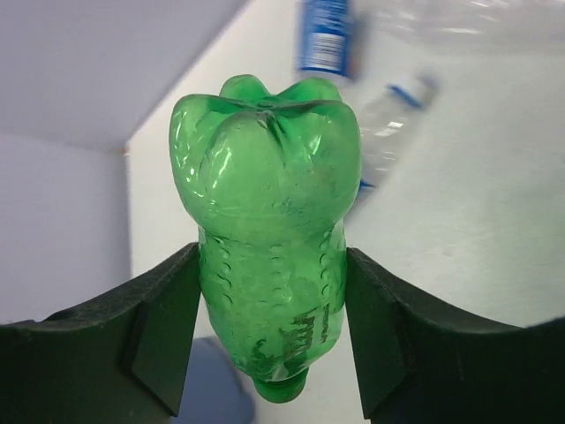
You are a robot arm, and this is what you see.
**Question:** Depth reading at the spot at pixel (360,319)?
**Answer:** 4.6 in

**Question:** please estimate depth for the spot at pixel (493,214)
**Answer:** 9.8 in

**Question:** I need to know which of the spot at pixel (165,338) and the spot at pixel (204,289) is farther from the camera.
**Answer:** the spot at pixel (204,289)

